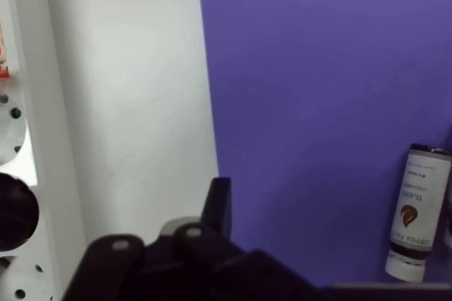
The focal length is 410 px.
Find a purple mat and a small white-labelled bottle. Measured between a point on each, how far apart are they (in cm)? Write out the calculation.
Purple mat: pixel (298, 57), depth ≈ 24.7 cm
Small white-labelled bottle: pixel (418, 202), depth ≈ 23.1 cm
Offset across the image ≈ 10.8 cm
Depth offset = 24.7 - 23.1 = 1.6 cm
Distance = sqrt(offset across the image^2 + depth offset^2) = sqrt(10.8^2 + 1.6^2) = 10.9 cm
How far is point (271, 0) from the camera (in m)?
0.244
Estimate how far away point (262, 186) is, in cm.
25.0
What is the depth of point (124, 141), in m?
0.244
